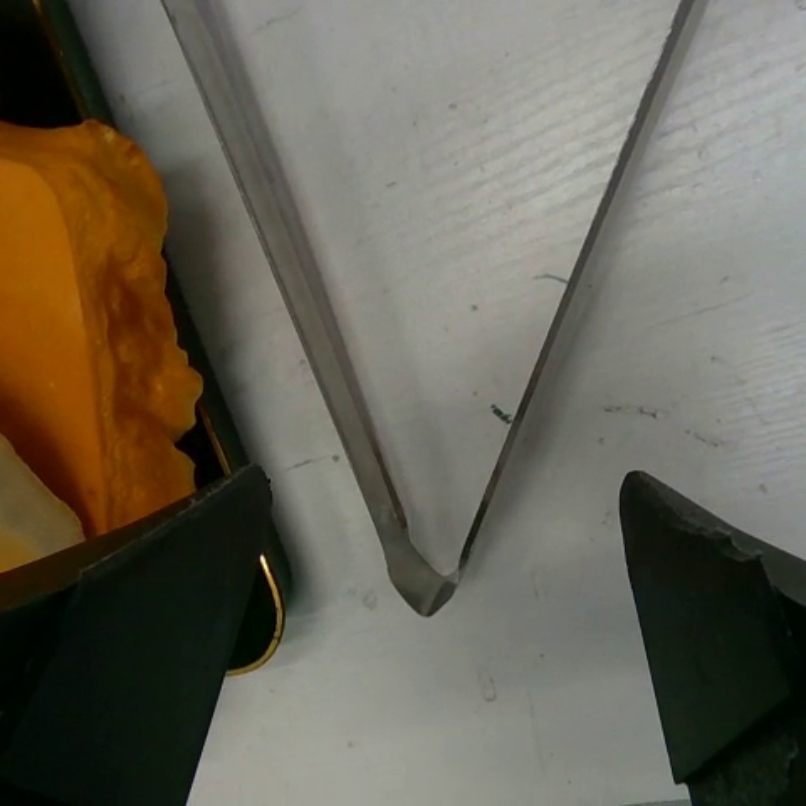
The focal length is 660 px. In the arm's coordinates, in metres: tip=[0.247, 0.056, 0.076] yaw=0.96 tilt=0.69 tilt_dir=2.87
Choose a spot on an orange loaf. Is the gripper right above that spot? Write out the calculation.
Orange loaf: at (54, 328)
Spot straight below the gripper: (505, 418)
Offset right in the picture ~ -0.107 m
Offset up in the picture ~ 0.033 m
Picture right, in the arm's axes = (cos(yaw), sin(yaw)) = (cos(0.96), sin(0.96)) = (0.574, 0.819)
Picture up, in the arm's axes = (-sin(yaw), cos(yaw)) = (-0.819, 0.574)
Move = offset right * picture right + offset up * picture up = -0.107 * (0.574, 0.819) + 0.033 * (-0.819, 0.574) = (-0.088, -0.069) m
Goal = tip + move = (0.247, 0.056) + (-0.088, -0.069) = (0.159, -0.013) m
Distance to move = sqrt((-0.088)**2 + (-0.069)**2) = 0.112 m
Lined up (within 0.02 m)? 0.112 >= 0.02, so no
